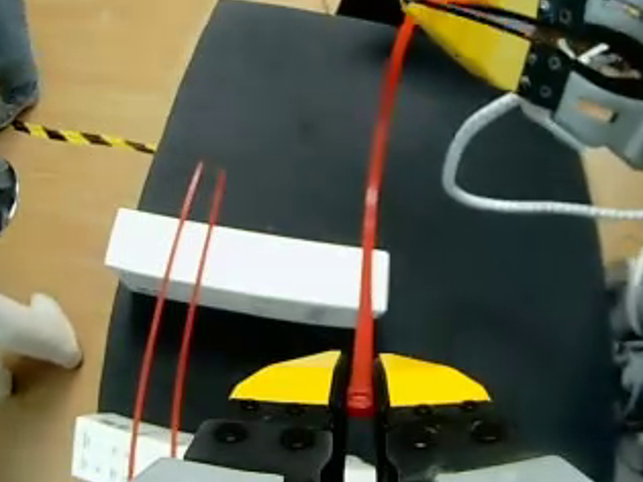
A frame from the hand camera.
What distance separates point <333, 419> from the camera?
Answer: ~3.1 inches
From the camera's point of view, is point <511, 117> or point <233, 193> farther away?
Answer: Point <511, 117>
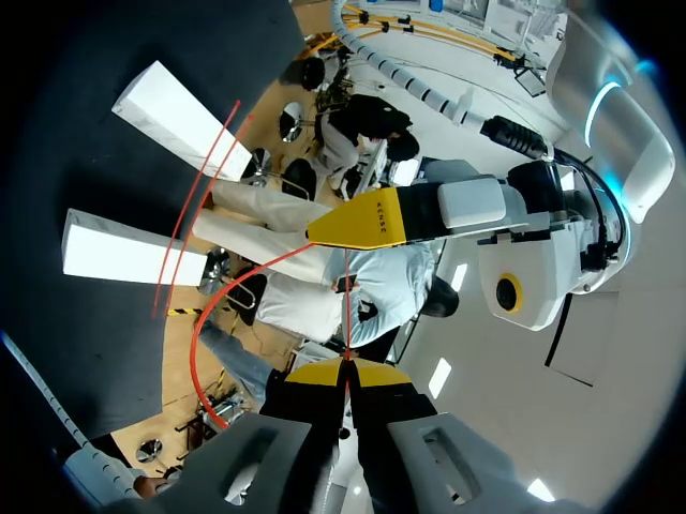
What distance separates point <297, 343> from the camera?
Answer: ~165.5 inches
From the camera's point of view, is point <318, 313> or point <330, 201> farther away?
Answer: Point <330, 201>
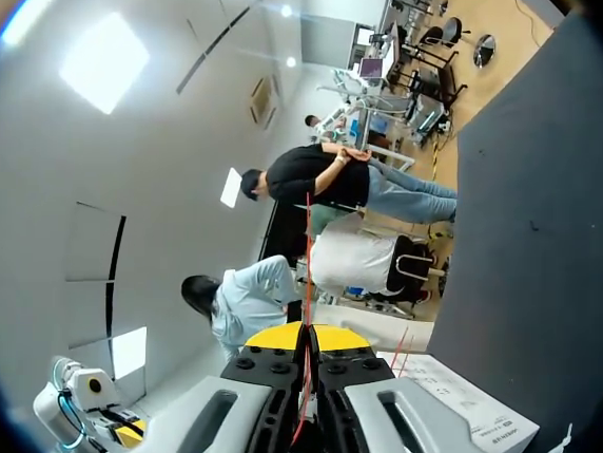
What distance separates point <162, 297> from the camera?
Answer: ~90.9 inches
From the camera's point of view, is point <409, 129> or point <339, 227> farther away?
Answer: Point <409, 129>
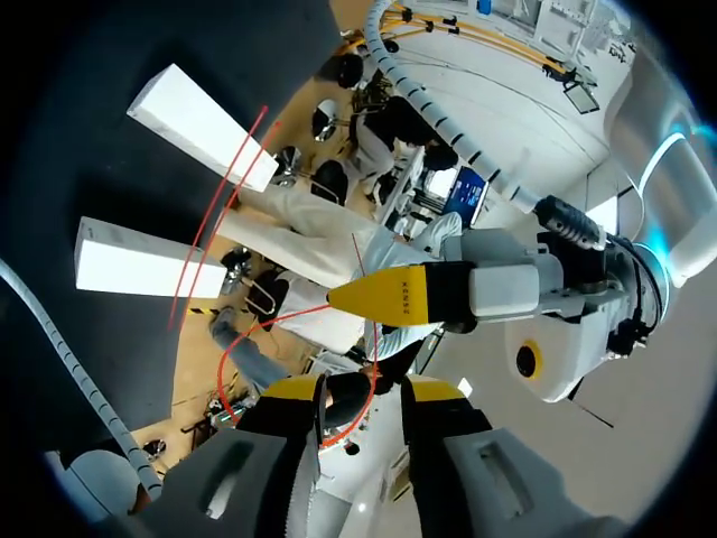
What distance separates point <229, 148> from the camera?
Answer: ~10.4 inches
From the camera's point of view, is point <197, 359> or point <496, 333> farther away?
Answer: Point <496, 333>
